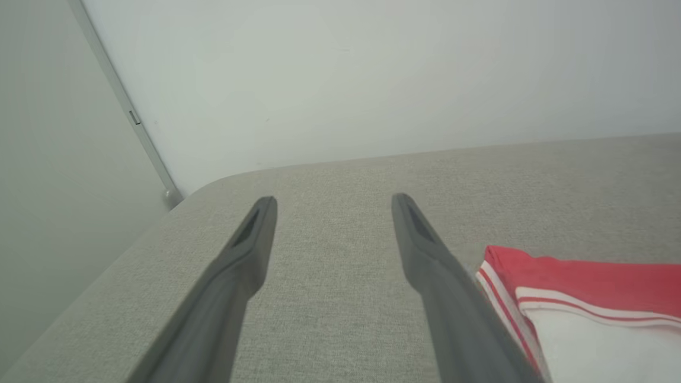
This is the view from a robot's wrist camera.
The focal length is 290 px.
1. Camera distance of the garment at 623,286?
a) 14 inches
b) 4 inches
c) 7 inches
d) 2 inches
c
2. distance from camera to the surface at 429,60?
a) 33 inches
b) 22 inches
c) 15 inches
b
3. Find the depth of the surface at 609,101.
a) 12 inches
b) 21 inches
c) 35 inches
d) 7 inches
b
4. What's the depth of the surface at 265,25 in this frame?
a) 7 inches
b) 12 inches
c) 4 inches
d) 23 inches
d
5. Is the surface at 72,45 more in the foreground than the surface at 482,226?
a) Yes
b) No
b
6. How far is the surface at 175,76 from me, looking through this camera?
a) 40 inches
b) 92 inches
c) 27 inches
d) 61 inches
c
